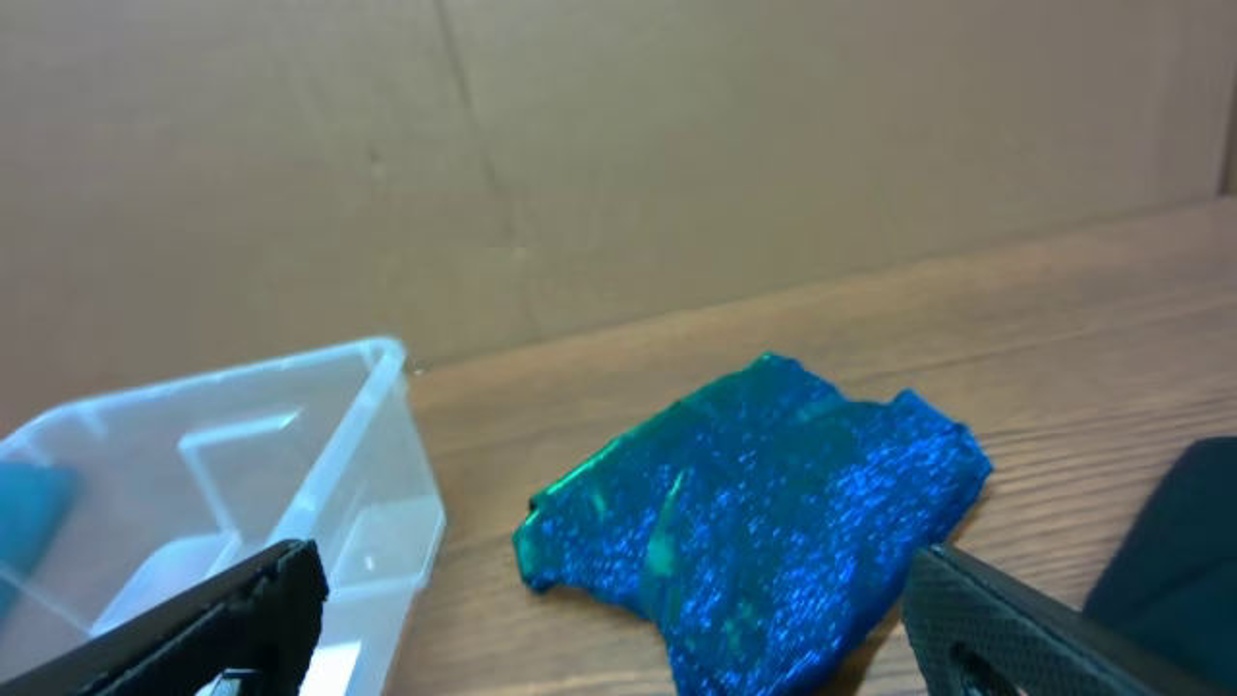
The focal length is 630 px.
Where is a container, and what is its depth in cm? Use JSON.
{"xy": [234, 464], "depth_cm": 44.0}
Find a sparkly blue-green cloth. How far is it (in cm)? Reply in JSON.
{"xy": [774, 505], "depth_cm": 32.3}
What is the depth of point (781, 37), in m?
0.531
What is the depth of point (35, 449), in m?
0.411
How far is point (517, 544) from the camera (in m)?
0.375
